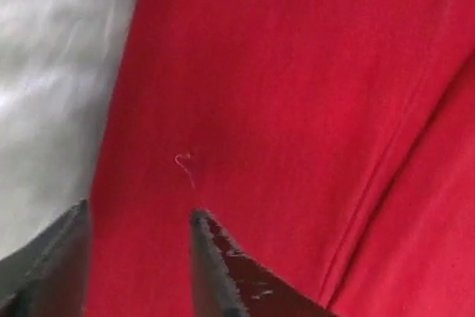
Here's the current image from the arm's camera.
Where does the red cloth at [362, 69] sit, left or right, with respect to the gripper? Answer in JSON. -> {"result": "right"}
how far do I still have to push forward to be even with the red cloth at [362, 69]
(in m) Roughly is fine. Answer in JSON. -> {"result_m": 0.06}
